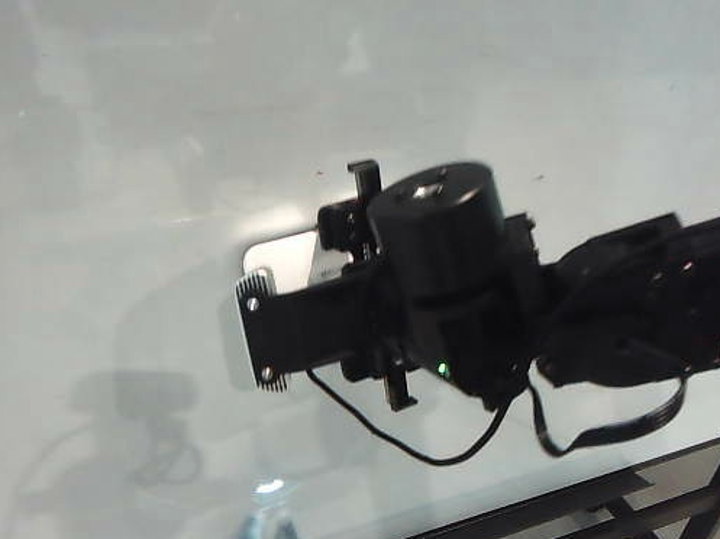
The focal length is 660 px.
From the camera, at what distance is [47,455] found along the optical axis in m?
0.53

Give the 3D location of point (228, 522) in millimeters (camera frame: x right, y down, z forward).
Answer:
(-134, 258, 663)

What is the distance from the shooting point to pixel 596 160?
0.59 metres

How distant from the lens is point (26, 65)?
0.38 m

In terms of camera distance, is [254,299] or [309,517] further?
[309,517]

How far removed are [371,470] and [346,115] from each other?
1.333 feet

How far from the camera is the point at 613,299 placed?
0.32 metres

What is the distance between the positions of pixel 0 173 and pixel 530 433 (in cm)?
63.6

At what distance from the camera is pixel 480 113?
0.52 metres

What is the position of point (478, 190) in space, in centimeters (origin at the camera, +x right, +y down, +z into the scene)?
(5.6, -3.7, 31.3)

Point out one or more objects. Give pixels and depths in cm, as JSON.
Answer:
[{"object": "eraser", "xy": [289, 257], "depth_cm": 51.7}]

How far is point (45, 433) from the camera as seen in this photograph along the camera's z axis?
51.8 cm

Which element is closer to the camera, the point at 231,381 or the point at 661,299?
the point at 661,299

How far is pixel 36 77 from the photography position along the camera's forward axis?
38.5 cm

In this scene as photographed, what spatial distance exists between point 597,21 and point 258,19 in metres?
0.27

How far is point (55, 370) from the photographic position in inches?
19.37

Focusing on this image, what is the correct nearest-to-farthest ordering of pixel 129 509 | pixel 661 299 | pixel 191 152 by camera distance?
pixel 661 299, pixel 191 152, pixel 129 509

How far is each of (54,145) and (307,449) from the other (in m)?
0.38
